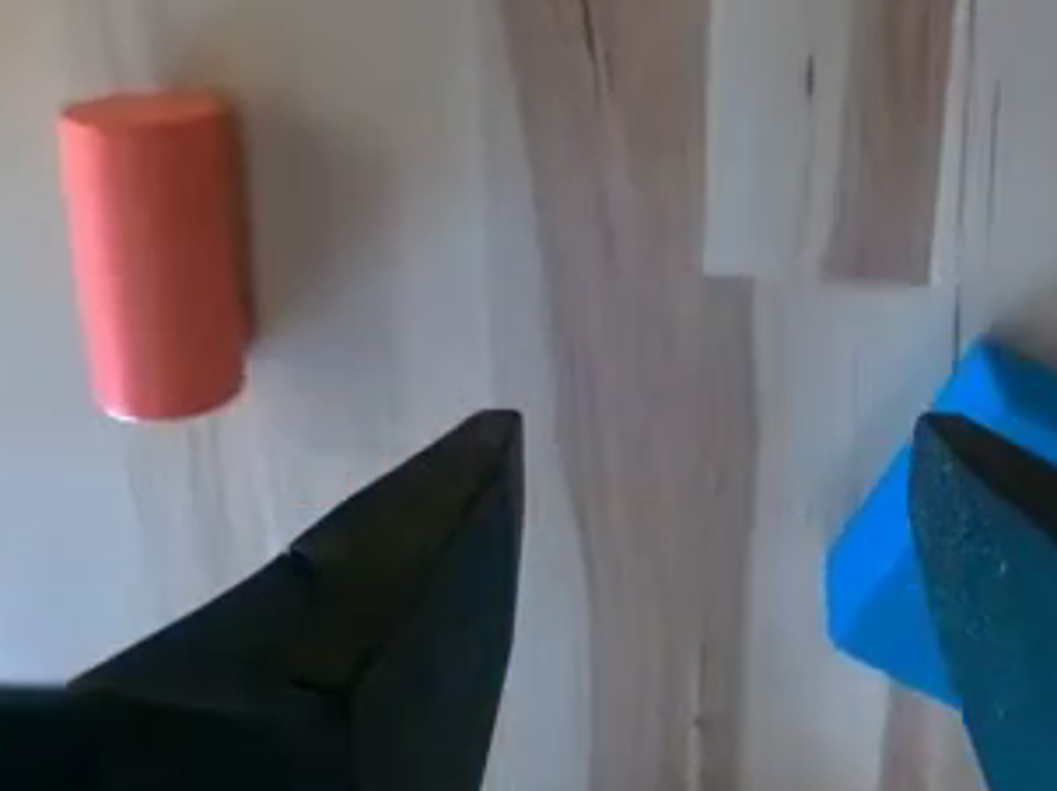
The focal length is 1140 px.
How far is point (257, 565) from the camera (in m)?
0.259
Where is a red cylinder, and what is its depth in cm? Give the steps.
Pixel: (148, 141)
Edge pixels: (76, 263), (246, 248)
Apparent span = √((246 − 76)² + (263 − 248)²) = 171 px
Real span ≈ 3.1 cm
Distance from the camera = focal length × real span ÷ apparent span = 1140 × 3.1 ÷ 171 = 20.7 cm
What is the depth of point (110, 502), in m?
0.260
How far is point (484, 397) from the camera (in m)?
0.238
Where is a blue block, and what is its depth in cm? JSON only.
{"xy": [1002, 390], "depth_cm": 20.3}
